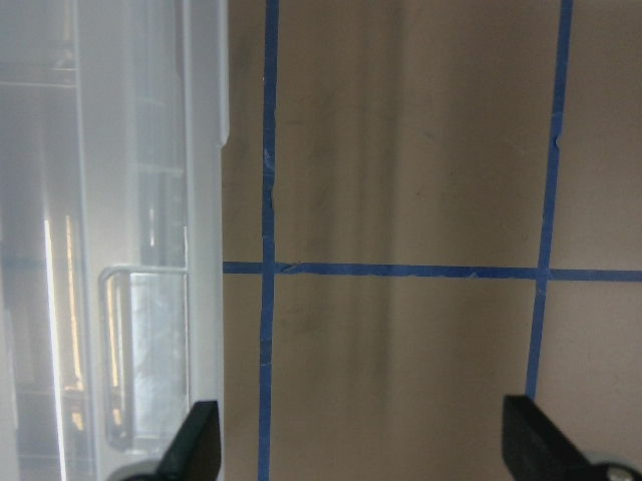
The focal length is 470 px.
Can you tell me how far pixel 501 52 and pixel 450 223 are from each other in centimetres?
14.4

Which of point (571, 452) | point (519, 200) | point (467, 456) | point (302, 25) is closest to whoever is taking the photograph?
point (571, 452)

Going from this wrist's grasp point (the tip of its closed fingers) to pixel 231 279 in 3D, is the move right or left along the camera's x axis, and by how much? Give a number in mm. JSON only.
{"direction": "left", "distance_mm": 88}

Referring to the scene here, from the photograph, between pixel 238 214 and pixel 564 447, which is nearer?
pixel 564 447

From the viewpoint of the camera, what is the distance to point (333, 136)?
0.38m

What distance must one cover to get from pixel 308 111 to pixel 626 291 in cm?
31.9

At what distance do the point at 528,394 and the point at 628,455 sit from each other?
12.1cm

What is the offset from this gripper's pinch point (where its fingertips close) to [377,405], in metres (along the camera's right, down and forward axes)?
(0.037, 0.089, 0.253)

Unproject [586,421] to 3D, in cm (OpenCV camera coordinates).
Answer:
(24.2, 16.7, 42.8)

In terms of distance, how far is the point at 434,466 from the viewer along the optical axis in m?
0.42

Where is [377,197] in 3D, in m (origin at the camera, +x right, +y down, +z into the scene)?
(0.045, -0.035, 0.388)

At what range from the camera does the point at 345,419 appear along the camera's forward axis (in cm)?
41.3

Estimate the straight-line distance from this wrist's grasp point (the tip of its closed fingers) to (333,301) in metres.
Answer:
0.24

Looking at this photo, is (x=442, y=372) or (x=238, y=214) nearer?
(x=238, y=214)

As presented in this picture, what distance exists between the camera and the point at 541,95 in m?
0.38

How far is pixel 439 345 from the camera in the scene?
40.9 cm

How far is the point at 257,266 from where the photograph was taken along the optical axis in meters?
0.39

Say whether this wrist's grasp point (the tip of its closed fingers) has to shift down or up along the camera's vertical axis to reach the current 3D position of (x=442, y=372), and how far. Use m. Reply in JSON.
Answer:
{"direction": "down", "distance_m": 0.059}

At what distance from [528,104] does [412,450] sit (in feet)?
1.04

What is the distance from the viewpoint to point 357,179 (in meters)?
0.39

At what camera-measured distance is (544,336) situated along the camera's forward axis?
41.3 cm

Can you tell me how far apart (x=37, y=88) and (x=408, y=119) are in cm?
28.2

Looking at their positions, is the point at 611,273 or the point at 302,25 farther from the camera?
the point at 611,273

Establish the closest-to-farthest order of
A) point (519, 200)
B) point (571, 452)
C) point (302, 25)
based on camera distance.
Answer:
point (571, 452) < point (302, 25) < point (519, 200)

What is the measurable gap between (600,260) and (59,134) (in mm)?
452

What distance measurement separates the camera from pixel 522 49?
37.8 centimetres

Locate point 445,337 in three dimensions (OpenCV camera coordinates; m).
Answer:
(0.107, 0.085, 0.408)
